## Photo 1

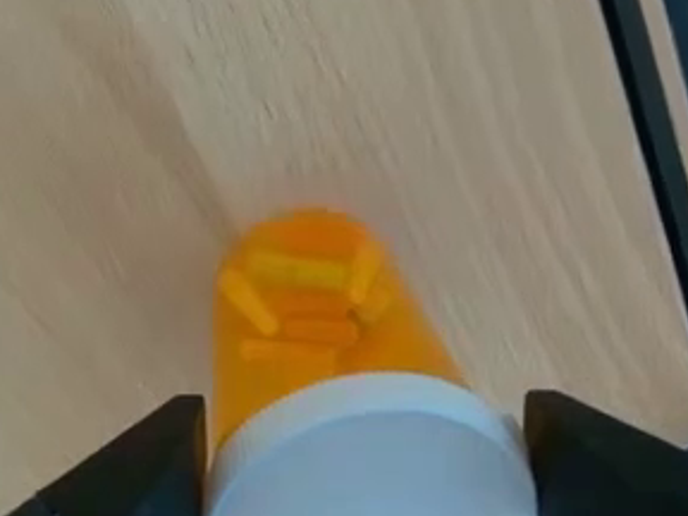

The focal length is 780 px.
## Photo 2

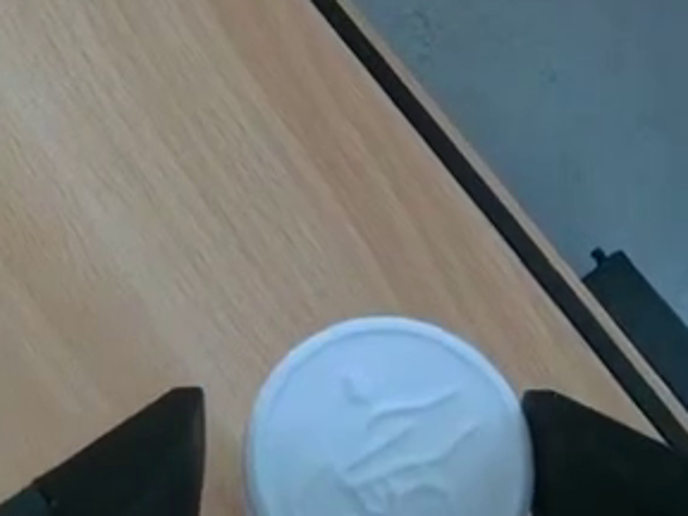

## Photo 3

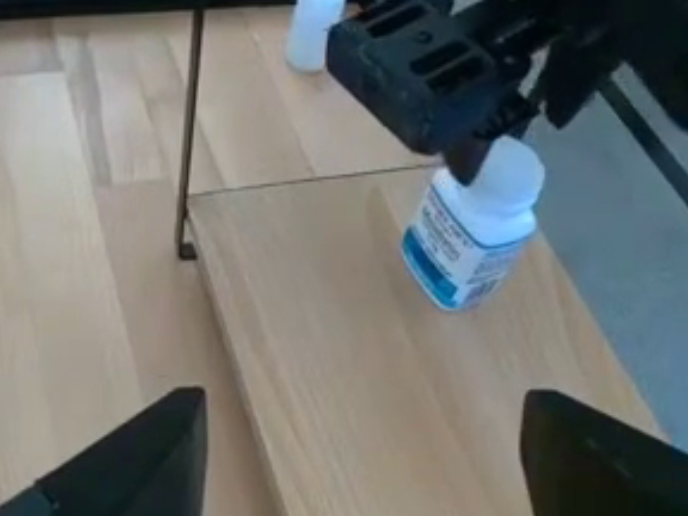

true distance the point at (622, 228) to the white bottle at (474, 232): 160 centimeters
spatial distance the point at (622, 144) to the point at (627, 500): 212 centimeters
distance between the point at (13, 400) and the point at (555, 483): 33 centimeters
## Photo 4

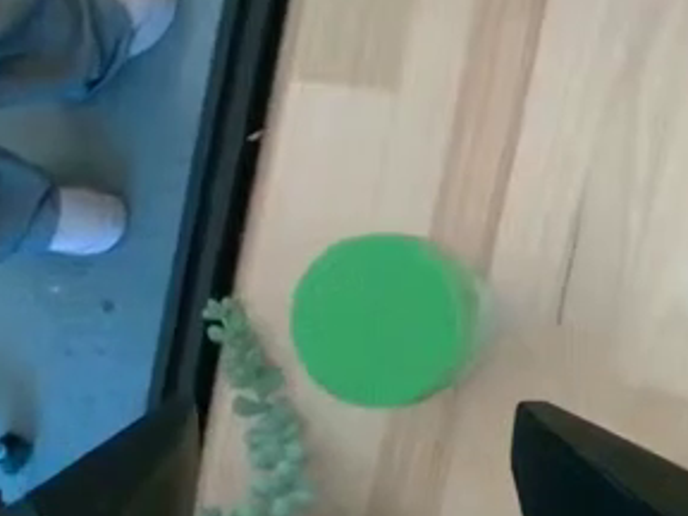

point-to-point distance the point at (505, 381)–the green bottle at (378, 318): 10 centimeters
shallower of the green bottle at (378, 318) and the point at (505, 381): The green bottle at (378, 318)
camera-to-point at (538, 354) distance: 28 centimeters
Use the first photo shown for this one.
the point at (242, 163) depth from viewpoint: 15 centimeters
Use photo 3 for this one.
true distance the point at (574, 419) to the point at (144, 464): 5 centimeters
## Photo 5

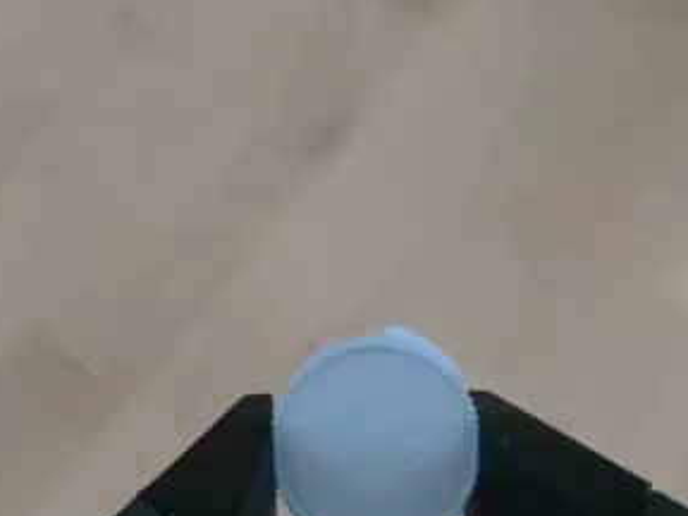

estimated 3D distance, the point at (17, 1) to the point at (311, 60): 11 centimeters
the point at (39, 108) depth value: 29 centimeters
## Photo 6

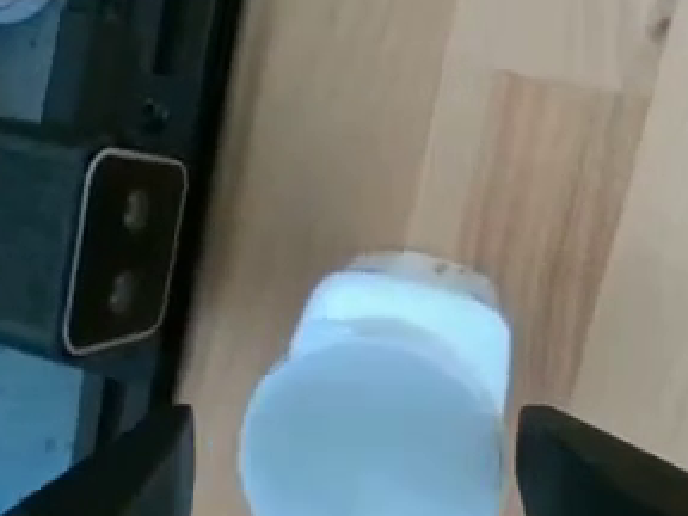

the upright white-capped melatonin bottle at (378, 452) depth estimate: 11 centimeters
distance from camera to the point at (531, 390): 19 centimeters
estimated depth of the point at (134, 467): 8 centimeters
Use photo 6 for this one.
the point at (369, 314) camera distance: 12 centimeters
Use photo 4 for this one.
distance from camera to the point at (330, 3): 31 centimeters
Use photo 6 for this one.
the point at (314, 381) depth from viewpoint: 11 centimeters
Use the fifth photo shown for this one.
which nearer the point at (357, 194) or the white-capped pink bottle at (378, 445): The white-capped pink bottle at (378, 445)
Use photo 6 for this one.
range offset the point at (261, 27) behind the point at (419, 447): 8 centimeters
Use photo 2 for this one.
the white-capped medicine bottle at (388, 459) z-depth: 9 centimeters
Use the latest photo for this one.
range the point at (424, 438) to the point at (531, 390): 9 centimeters
